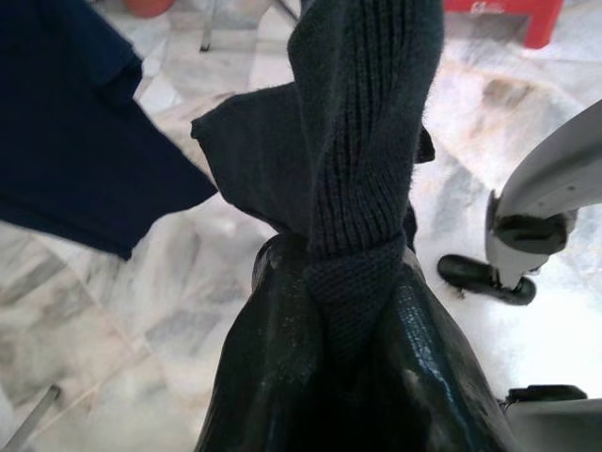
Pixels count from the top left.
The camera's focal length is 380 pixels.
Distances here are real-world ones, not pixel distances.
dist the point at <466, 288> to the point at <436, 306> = 79cm
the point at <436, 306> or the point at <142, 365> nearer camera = the point at <436, 306>
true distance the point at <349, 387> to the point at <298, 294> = 2cm
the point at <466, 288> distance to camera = 78cm
